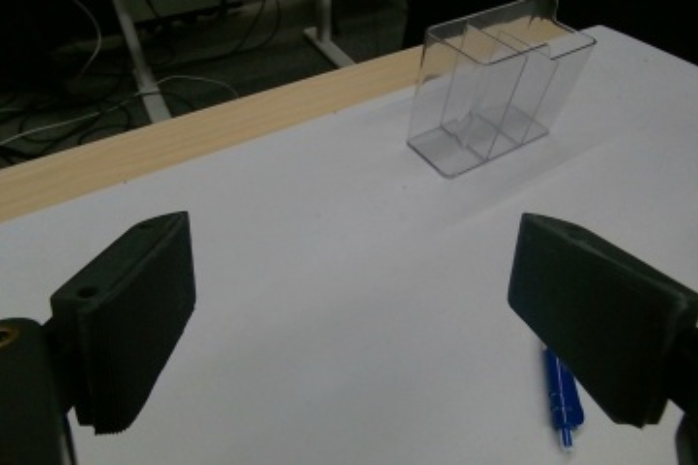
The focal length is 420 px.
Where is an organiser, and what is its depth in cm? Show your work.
Location: (507, 101)
Edges: (411, 116), (589, 35)
Size in pixels = √((589 − 411)² + (116 − 35)²) = 196 px
Real size ≈ 15.0 cm
Distance = focal length × real size ÷ size in pixels = 420 × 15.0 ÷ 196 = 32.1 cm
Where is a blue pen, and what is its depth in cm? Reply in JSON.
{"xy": [563, 400], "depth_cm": 22.6}
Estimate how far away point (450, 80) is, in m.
0.30
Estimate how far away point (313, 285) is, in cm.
28.2
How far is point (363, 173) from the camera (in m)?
0.35
